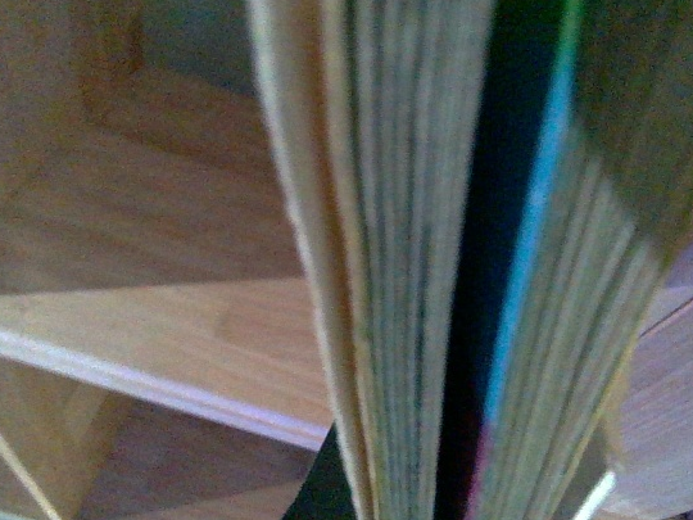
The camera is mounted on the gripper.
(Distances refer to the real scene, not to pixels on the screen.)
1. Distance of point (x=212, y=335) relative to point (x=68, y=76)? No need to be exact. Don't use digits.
two hundred thirty-one millimetres
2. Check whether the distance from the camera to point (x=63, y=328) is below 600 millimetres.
yes
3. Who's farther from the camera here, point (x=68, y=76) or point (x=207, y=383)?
point (x=68, y=76)
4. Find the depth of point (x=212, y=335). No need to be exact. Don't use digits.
three hundred thirty-two millimetres
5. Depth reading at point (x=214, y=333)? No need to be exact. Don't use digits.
three hundred thirty-four millimetres
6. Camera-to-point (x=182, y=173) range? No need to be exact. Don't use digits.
four hundred twenty-three millimetres
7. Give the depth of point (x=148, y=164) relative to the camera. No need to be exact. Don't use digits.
four hundred seventeen millimetres
